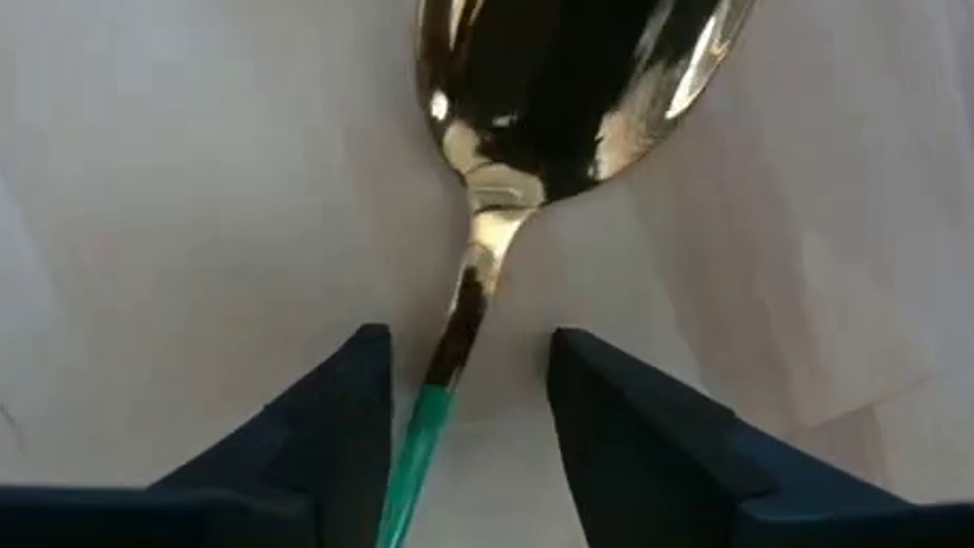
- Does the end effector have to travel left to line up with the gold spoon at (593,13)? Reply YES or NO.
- NO
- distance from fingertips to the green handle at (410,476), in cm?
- It measures 1.9cm.
